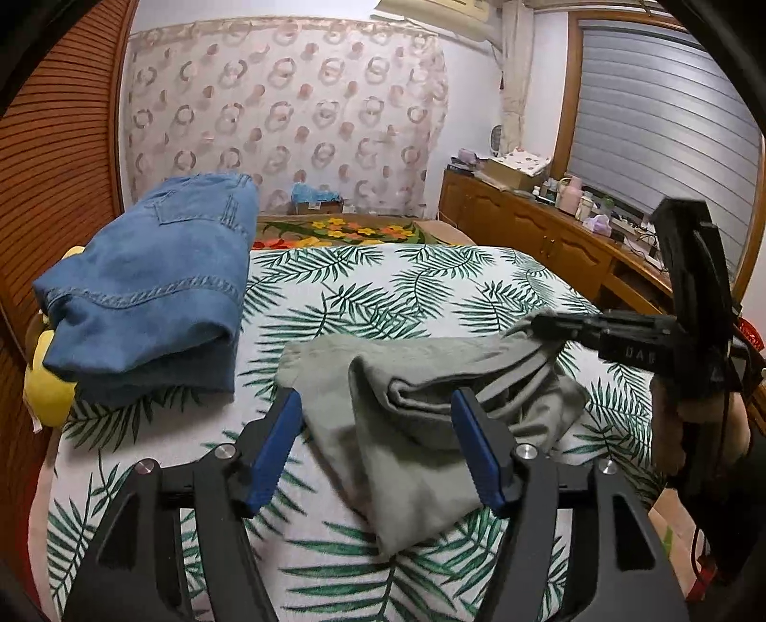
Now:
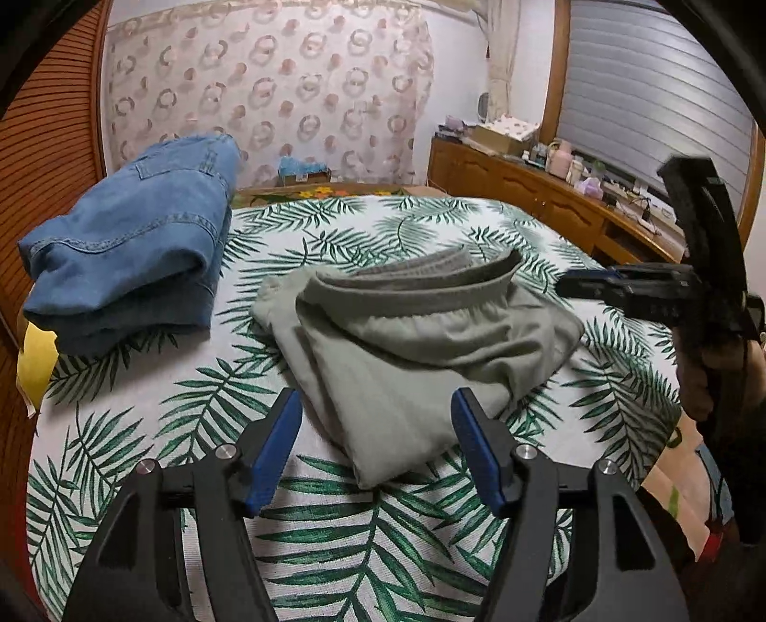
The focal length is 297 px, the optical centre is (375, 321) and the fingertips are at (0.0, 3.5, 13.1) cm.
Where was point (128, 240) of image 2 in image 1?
[151, 300]
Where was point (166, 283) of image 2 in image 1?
[190, 349]
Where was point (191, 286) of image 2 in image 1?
[216, 352]
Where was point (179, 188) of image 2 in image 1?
[201, 244]
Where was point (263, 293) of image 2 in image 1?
[285, 359]
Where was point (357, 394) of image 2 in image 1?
[378, 461]
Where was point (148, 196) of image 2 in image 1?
[168, 248]
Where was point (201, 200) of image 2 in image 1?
[223, 260]
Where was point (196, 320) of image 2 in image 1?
[220, 385]
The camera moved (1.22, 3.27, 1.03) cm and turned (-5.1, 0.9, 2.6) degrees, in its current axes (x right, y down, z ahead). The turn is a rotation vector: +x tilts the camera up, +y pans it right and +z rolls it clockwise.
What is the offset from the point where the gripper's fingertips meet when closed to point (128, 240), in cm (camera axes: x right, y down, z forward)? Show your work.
Match in image 1: (151, 300)
Lens distortion: too large to triangulate
Estimated depth ≈ 13.9 cm
Right of the camera ≈ -16.3 cm
Down from the camera ≈ -5.4 cm
Offset = (right, down, depth) - fingertips = (-16.3, -5.4, 13.9) - (0.0, 3.5, 13.1) = (-16.3, -8.9, 0.8) cm
If I closed now, would that point be between the fingertips? no
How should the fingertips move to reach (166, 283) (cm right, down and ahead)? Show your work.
Match in image 1: (190, 349)
Lens distortion: too large to triangulate
Estimated depth ≈ 15.3 cm
Right of the camera ≈ -13.3 cm
Down from the camera ≈ -2.4 cm
Offset = (right, down, depth) - fingertips = (-13.3, -2.4, 15.3) - (0.0, 3.5, 13.1) = (-13.3, -5.9, 2.2) cm
If I closed now, would that point be between the fingertips? no
